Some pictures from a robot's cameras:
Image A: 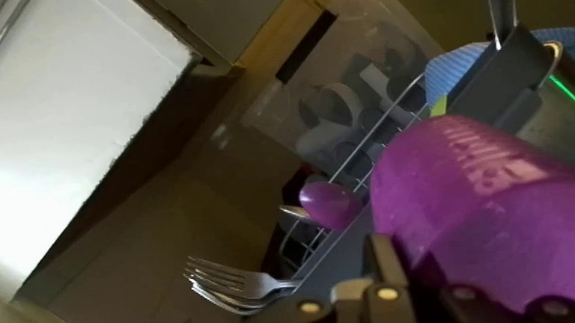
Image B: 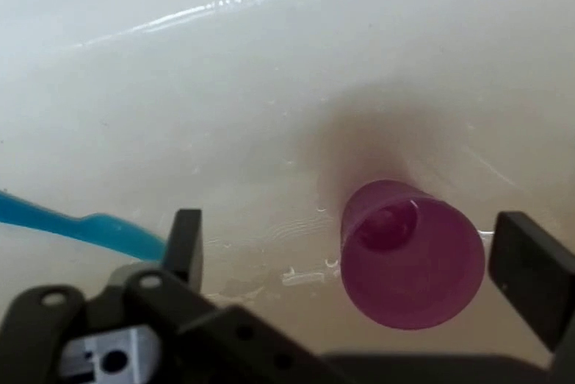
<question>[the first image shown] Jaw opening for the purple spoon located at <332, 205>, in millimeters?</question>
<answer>44mm</answer>
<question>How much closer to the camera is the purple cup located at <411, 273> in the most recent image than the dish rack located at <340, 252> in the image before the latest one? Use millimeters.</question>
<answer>73mm</answer>
